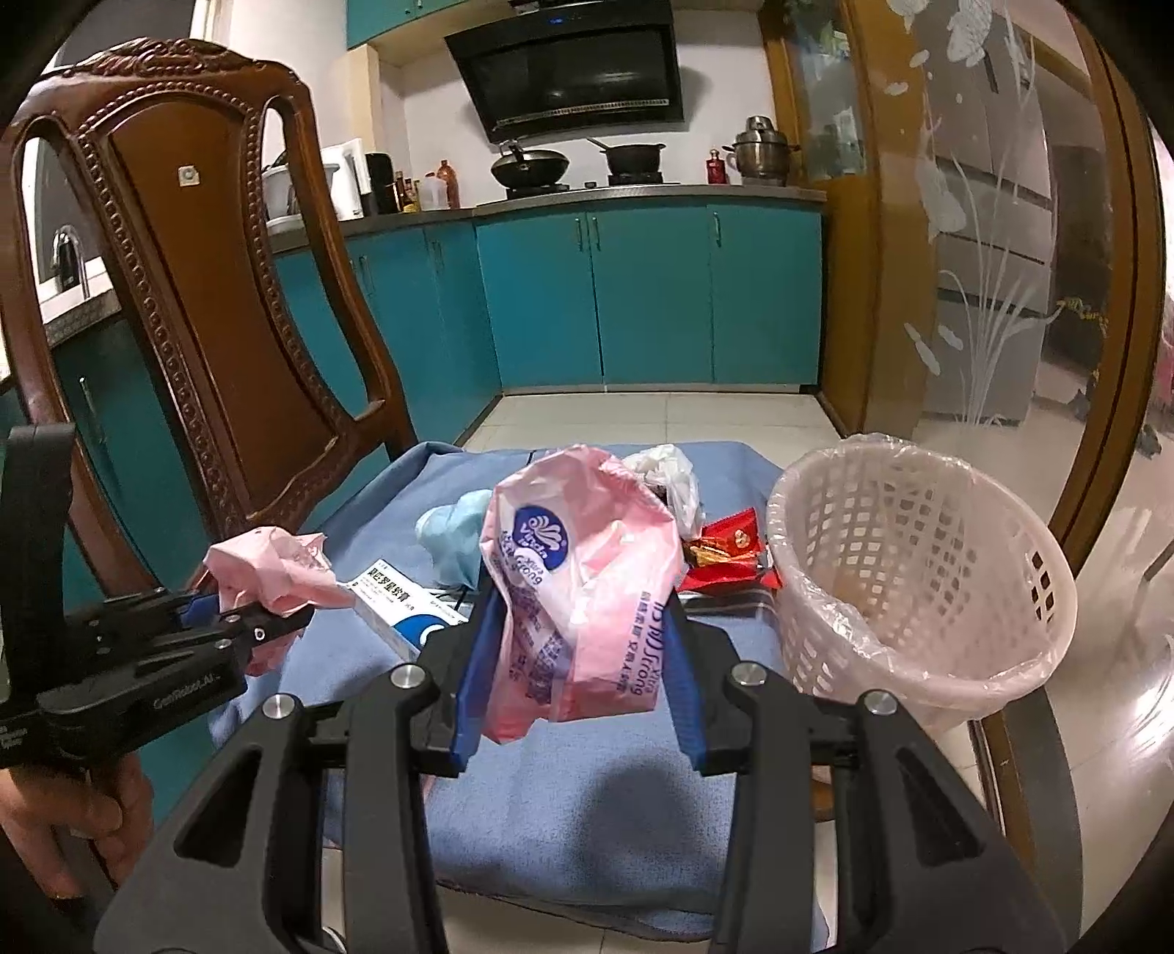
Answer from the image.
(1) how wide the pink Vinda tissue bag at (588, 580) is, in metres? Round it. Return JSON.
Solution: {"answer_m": 0.04}
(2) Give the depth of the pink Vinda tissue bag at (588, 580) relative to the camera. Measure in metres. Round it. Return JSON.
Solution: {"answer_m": 0.11}
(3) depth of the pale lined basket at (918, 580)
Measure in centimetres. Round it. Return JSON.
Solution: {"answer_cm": 38}
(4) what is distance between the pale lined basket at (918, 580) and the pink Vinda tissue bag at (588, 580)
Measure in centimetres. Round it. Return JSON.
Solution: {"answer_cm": 46}
